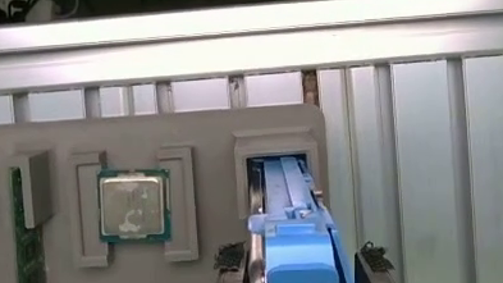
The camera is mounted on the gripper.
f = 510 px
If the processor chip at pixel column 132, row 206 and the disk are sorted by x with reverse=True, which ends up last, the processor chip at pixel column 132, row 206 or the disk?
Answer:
the processor chip
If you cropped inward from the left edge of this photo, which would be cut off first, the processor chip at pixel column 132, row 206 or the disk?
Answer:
the processor chip
